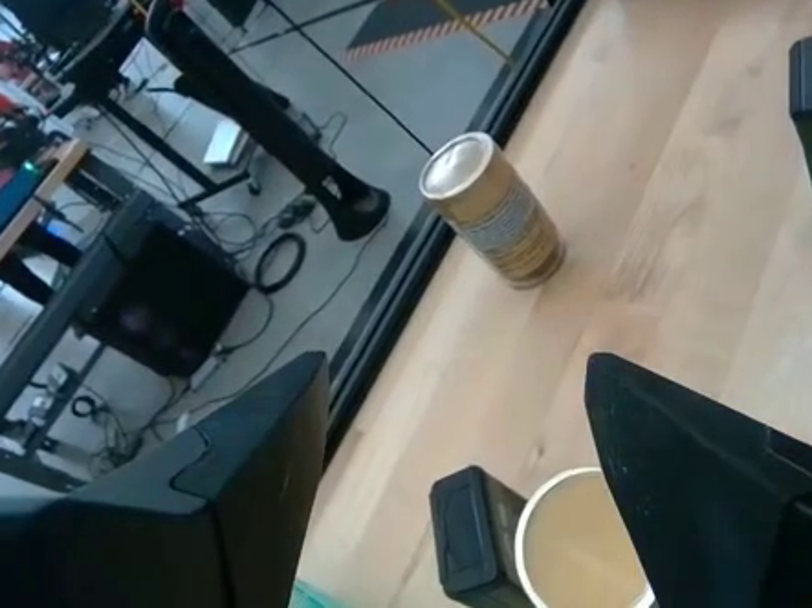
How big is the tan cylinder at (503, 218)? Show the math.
Physical size ≈ 12.1 cm
Edge pixels: (440, 148), (552, 272)
Apparent size = √((552 − 440)² + (272 − 148)²) = 167 px
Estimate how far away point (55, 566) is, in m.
0.036
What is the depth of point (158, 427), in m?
2.357
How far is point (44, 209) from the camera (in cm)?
225.6
